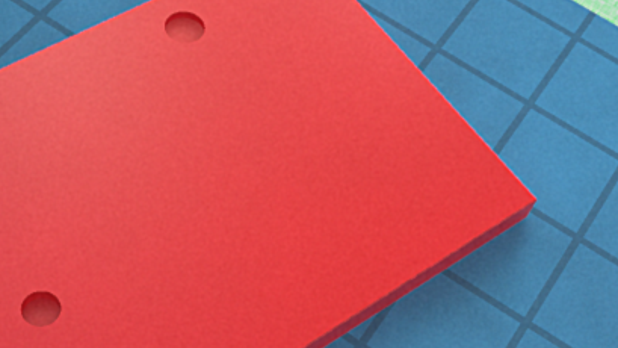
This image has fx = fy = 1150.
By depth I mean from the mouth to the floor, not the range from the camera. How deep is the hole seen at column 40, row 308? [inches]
0.2in
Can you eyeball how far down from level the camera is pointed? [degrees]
56°
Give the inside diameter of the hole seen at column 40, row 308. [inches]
0.5in
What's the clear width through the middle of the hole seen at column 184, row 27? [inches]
0.6in
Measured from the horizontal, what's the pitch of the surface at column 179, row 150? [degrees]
0°
